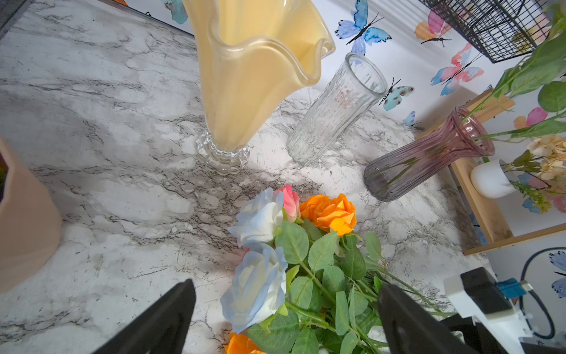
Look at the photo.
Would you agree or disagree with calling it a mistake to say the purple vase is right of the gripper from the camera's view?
Disagree
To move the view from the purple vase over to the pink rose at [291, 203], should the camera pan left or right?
Left
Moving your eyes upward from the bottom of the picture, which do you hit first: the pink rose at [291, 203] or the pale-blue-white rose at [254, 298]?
The pale-blue-white rose
